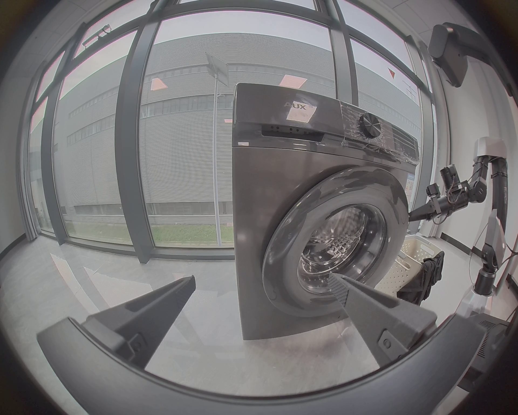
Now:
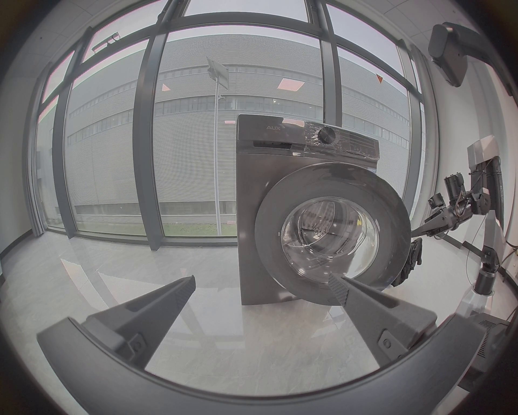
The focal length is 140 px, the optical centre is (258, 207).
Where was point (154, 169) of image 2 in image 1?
[141, 170]
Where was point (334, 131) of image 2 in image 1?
[376, 122]
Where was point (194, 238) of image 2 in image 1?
[188, 250]
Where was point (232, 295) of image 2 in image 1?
[231, 325]
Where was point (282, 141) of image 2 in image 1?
[309, 128]
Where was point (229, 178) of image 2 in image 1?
[228, 179]
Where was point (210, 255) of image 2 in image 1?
[205, 271]
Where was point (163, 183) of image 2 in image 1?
[152, 187]
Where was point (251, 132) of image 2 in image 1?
[257, 111]
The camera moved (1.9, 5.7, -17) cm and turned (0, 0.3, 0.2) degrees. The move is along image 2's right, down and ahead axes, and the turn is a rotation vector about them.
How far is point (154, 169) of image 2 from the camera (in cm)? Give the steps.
Match in image 1: (141, 170)
Lens distortion: too large to triangulate
Estimated depth ≈ 95.2 cm
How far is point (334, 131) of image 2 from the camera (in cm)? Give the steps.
Match in image 1: (376, 122)
Lens distortion: too large to triangulate
Estimated depth ≈ 40.9 cm
